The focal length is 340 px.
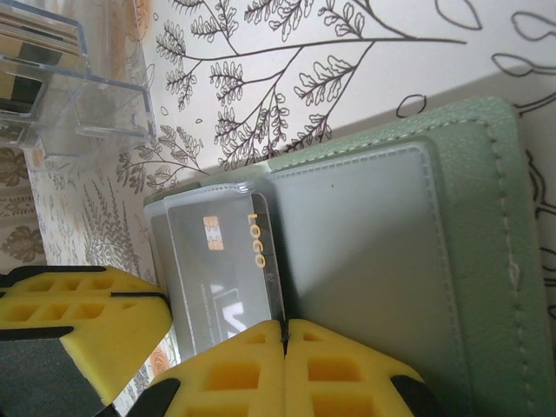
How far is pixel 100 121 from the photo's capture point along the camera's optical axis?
8.30 inches

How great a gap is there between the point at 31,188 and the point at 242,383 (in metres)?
0.641

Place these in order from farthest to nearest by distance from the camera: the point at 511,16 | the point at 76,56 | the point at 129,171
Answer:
the point at 129,171 → the point at 76,56 → the point at 511,16

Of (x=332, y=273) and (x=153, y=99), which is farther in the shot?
(x=153, y=99)

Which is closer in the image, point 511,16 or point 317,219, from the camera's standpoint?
point 511,16

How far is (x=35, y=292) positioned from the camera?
0.457 feet

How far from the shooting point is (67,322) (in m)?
0.123

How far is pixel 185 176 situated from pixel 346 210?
0.085 meters

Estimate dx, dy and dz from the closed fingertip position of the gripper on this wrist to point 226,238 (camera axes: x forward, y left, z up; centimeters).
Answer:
(1.1, 1.8, 2.6)

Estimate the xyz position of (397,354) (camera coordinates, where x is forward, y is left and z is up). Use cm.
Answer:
(7.2, -2.5, -3.1)

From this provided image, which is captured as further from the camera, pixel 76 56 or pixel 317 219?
pixel 76 56

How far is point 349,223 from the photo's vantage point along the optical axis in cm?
7.6

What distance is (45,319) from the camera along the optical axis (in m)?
0.126

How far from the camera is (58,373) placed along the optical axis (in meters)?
0.118

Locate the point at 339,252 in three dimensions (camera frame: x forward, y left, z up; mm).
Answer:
(79, -14, -10)

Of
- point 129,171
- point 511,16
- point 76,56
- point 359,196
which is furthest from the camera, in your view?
point 129,171

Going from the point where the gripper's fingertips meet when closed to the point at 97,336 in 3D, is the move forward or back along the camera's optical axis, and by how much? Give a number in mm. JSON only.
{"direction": "forward", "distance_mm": 28}

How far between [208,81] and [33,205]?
0.664 metres

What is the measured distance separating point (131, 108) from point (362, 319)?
0.495 ft

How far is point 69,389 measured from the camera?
0.121 metres

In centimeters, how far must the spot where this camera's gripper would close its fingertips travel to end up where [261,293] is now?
1.4

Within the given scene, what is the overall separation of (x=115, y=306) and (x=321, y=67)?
0.389ft

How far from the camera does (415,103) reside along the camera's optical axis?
6.5cm

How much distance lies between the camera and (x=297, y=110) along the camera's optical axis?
88 mm

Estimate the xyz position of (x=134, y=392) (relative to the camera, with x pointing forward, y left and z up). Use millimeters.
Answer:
(277, 121, -152)

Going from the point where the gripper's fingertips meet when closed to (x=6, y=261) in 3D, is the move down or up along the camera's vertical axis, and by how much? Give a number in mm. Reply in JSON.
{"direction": "down", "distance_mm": 60}
